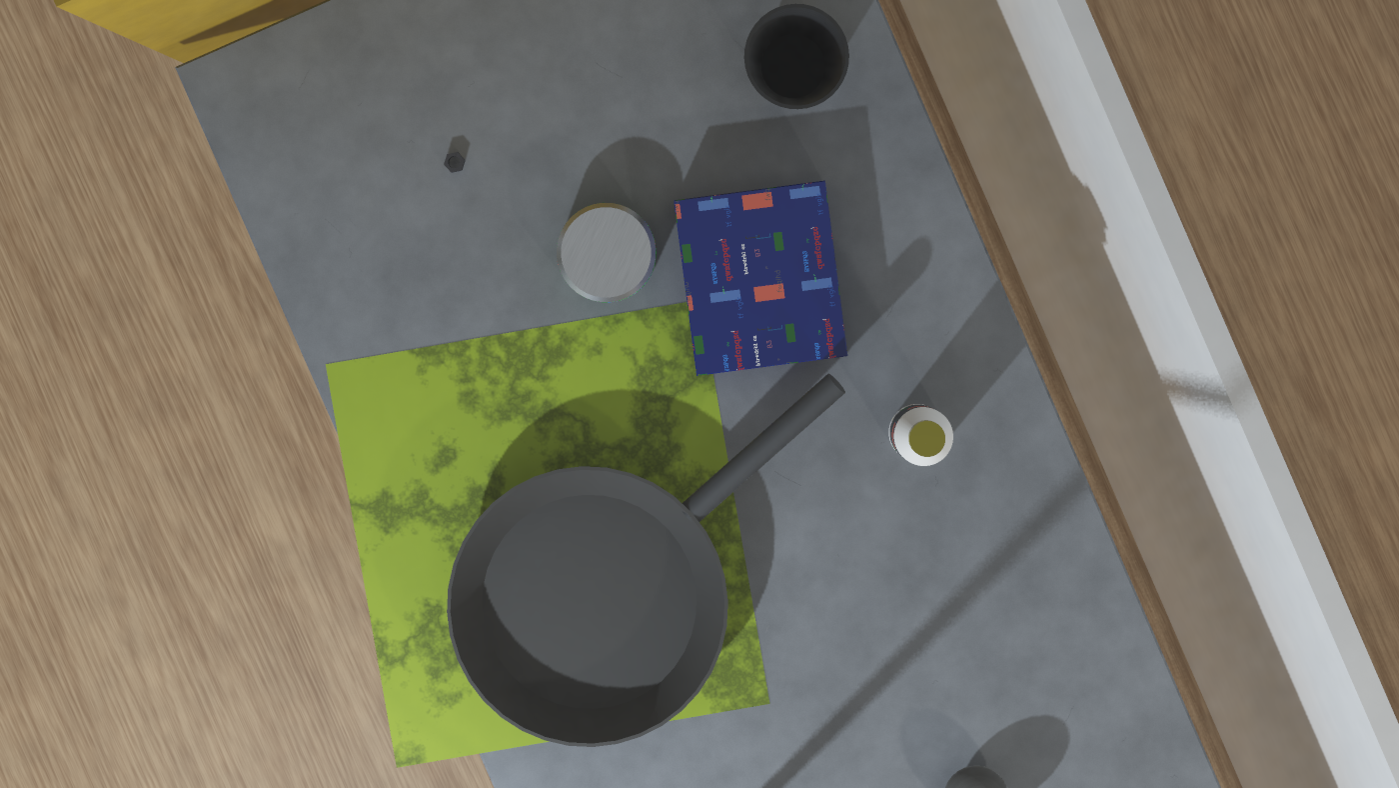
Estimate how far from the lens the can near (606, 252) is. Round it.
around 2.5 m
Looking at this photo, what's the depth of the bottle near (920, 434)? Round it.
around 2.4 m
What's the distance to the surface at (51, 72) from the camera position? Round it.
around 3.4 m
